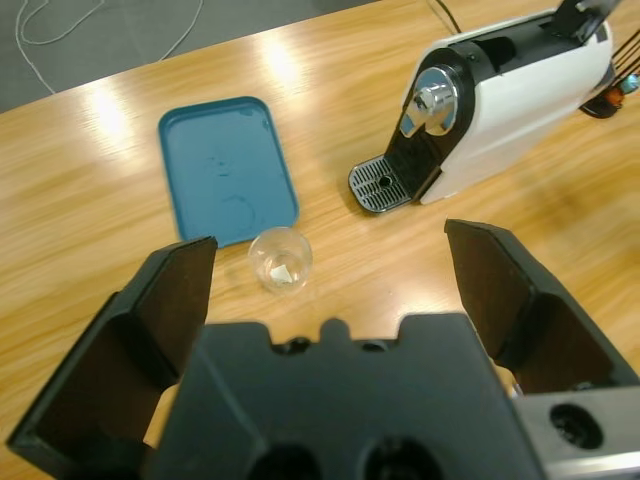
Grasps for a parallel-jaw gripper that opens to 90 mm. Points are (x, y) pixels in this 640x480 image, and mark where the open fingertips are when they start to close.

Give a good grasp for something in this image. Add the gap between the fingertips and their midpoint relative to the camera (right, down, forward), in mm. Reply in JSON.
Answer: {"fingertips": [[249, 242], [316, 248]], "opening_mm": 84, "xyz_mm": [-54, -17, 371]}

